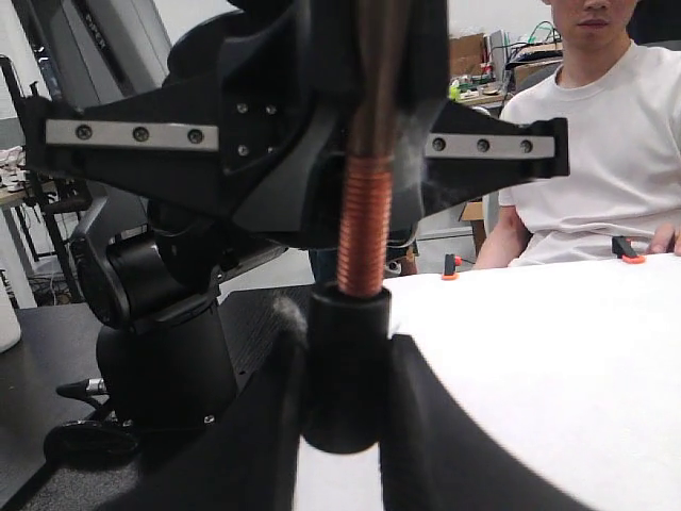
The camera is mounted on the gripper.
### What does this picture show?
A black robot gripper is close to a copper-coloured threaded rod with a black cylinder at its lower end, while a person sits at a white-topped table in the background.

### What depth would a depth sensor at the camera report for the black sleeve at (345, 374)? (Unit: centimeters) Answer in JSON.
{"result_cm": 10.4}

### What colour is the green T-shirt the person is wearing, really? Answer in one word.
White

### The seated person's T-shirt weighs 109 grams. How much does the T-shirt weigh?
109 grams

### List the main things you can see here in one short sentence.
There is a black robot arm, a gripper, a copper-coloured threaded rod, a black cylinder, a white surface, small clips and a seated person.

